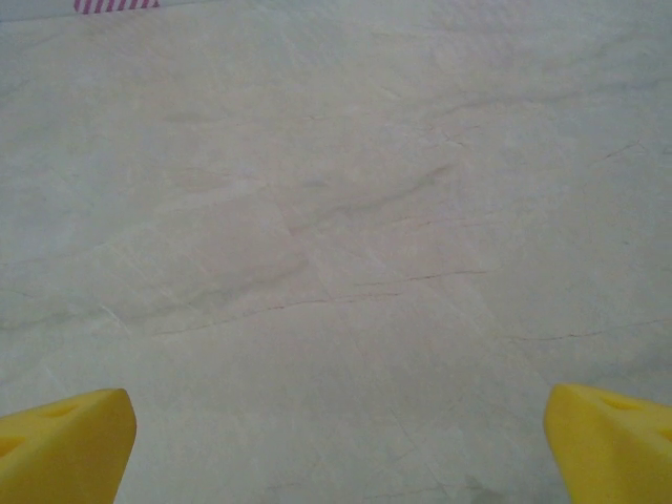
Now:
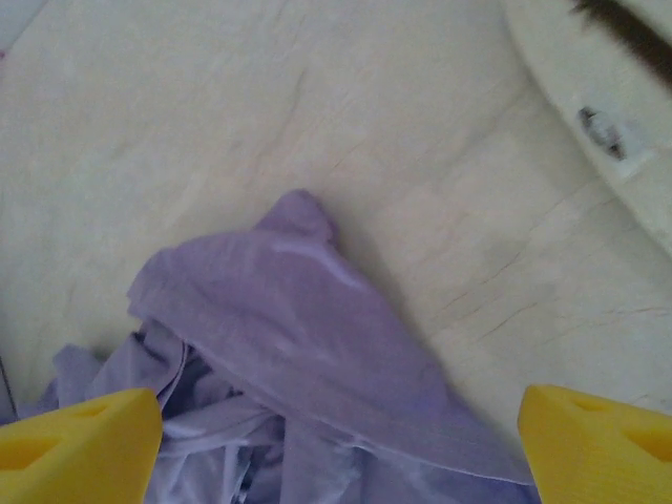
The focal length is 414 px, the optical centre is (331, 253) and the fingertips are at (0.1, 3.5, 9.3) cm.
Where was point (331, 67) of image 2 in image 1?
[482, 180]
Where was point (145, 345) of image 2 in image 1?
out of view
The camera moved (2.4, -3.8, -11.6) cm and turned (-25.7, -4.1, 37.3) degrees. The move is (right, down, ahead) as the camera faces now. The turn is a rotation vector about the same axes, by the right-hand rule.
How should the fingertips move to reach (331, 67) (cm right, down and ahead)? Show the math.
In image 1: (482, 180)
Lens distortion: small
Corrected for the turn = (482, 180) rotated by (25.7, 4.1, -37.3) degrees = (391, -159)
Parallax in y = -159 - 67 = -226 px
Pixels from centre = -159 - 253 = -412 px
Depth = (focal length * move down - pixels from centre * move ahead) / parallax = (414 * (-3.8) - (-412) * (-11.6)) / (-226) = (-1573.2 - 4779.2) / (-226) = -6352.4 / (-226) = 28.1 cm
Right of the camera = (x - centre x) * depth / focal length = (331 - 331) * 28.1 / 414 = 0.0 cm
Down from the camera = (y - centre y) * depth / focal length = (67 - 253) * 28.1 / 414 = -12.6 cm
Offset = (right, down, depth) - fingertips = (0.0, -12.6, 28.1) - (0.1, 3.5, 9.3) = (-0.1, -16.1, 18.8) cm
Between the fingers? no
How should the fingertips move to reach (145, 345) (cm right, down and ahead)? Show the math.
In image 1: out of view, so can't triangulate
Estimated depth: about 26.6 cm
Right of the camera = (x - centre x) * depth / focal length = (145 - 331) * 26.6 / 414 = -12.0 cm
Down from the camera = (y - centre y) * depth / focal length = (345 - 253) * 26.6 / 414 = 5.9 cm
Offset = (right, down, depth) - fingertips = (-12.0, 5.9, 26.6) - (0.1, 3.5, 9.3) = (-12.1, 2.4, 17.3) cm
Between the fingers? no
